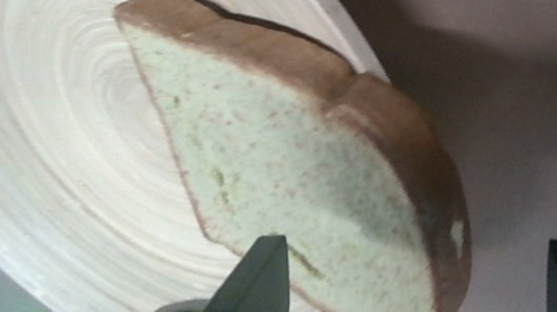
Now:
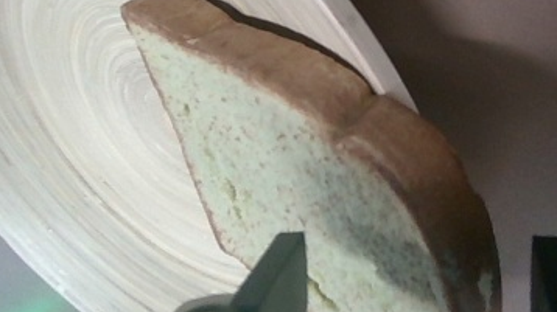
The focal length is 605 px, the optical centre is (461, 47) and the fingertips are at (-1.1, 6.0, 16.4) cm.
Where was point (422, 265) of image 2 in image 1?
[402, 216]
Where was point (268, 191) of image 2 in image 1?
[257, 170]
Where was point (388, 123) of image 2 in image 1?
[370, 94]
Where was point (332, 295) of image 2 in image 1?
[317, 263]
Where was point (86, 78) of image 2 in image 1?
[68, 82]
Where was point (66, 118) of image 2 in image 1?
[45, 123]
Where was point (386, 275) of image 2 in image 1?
[369, 232]
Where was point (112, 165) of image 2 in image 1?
[92, 167]
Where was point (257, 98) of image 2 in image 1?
[251, 81]
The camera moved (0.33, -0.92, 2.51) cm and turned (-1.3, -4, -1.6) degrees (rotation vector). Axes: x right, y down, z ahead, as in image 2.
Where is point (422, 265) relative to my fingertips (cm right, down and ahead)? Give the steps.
Match in image 1: (402, 216)
Lens distortion: small
With the camera's turn undone = (402, 216) rotated by (1.3, 4, 1.6) degrees = (440, 199)
Parallax in y = 199 - 265 = -66 px
Pixels from centre = 199 - 47 = 152 px
Depth = (focal length * move down - pixels from centre * move ahead) / parallax = (605 * (-0.92) - 152 * 2.51) / (-66) = (-556.6 - 381.52) / (-66) = -938.12 / (-66) = 14.2 cm
Right of the camera = (x - centre x) * depth / focal length = (422 - 461) * 14.2 / 605 = -0.9 cm
Down from the camera = (y - centre y) * depth / focal length = (265 - 47) * 14.2 / 605 = 5.1 cm
Offset = (right, down, depth) - fingertips = (-0.9, 5.1, 14.2) - (-1.1, 6.0, 16.4) = (0.2, -0.9, -2.2) cm
Between the fingers? maybe
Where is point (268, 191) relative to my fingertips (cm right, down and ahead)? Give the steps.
Match in image 1: (257, 170)
Lens distortion: small
With the camera's turn undone = (257, 170) rotated by (1.3, 4, 1.6) degrees = (301, 148)
Parallax in y = 148 - 191 = -43 px
Pixels from centre = 148 - 47 = 101 px
Depth = (focal length * move down - pixels from centre * move ahead) / parallax = (605 * (-0.92) - 101 * 2.51) / (-43) = (-556.6 - 253.51) / (-43) = -810.11 / (-43) = 18.8 cm
Right of the camera = (x - centre x) * depth / focal length = (268 - 461) * 18.8 / 605 = -6.0 cm
Down from the camera = (y - centre y) * depth / focal length = (191 - 47) * 18.8 / 605 = 4.5 cm
Offset = (right, down, depth) - fingertips = (-6.0, 4.5, 18.8) - (-1.1, 6.0, 16.4) = (-4.9, -1.5, 2.4) cm
Between the fingers? no
